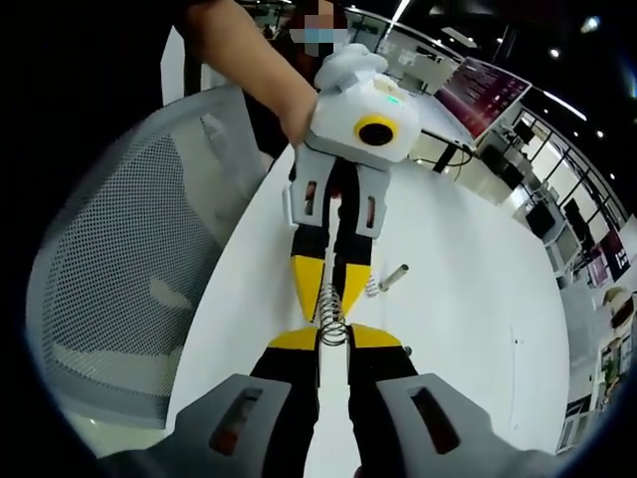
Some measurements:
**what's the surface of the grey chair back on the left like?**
It's a fine mesh with lots of tiny holes.

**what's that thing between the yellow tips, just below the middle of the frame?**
a coiled metal spring

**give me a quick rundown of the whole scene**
Two grippers with yellow tips meet over a white table, and a person's arm reaches in to the far one. A few small metal parts are at or near the tips, and a grey chair is on the left. The background looks like an office or lab with ceiling lights and large windows.

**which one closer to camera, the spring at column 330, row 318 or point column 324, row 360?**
spring at column 330, row 318

